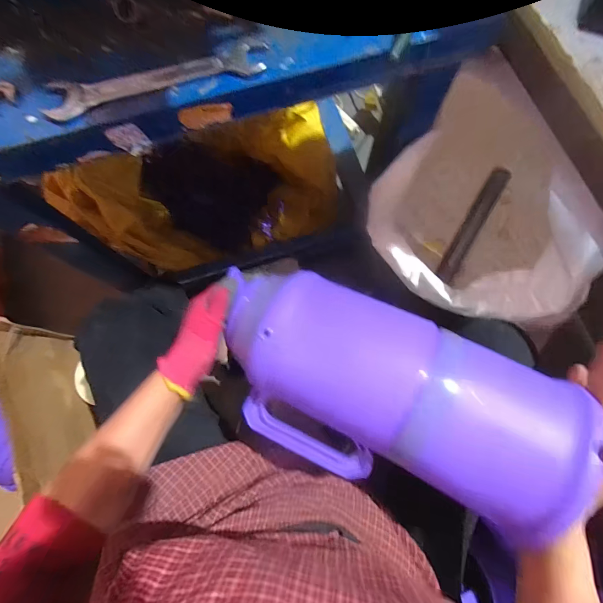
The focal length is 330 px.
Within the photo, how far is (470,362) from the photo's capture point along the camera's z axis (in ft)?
1.034

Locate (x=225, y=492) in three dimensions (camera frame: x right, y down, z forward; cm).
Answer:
(-9.8, 24.7, 43.4)

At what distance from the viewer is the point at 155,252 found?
68.7cm

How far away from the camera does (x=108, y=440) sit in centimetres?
32.8

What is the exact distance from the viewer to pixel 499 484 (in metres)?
0.292

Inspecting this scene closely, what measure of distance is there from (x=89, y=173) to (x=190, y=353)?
43.6cm

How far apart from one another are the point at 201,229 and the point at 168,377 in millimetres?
647

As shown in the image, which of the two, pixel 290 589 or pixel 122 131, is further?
pixel 122 131

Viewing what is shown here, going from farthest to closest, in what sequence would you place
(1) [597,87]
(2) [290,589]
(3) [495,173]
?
(3) [495,173] > (1) [597,87] > (2) [290,589]

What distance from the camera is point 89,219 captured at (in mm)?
630

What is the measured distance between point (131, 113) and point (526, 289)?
559mm

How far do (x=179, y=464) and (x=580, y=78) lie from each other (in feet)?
2.046

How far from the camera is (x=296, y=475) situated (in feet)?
1.410

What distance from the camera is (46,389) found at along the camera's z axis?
1.940 feet

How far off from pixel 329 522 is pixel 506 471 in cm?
19.8

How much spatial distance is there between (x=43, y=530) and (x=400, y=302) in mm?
770

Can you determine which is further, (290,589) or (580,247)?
(580,247)

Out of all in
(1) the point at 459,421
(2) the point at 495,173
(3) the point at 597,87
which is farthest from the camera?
(2) the point at 495,173

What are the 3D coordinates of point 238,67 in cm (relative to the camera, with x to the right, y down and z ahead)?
(-6.3, -23.3, 33.3)

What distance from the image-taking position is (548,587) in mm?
294

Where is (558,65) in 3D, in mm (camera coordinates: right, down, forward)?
(272, -250, 354)

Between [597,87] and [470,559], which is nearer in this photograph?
[597,87]

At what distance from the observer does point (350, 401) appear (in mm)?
329
